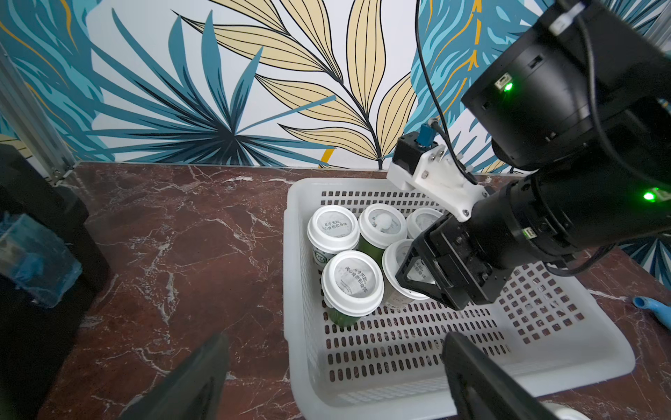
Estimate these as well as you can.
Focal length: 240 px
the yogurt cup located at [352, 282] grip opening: 7.0 cm
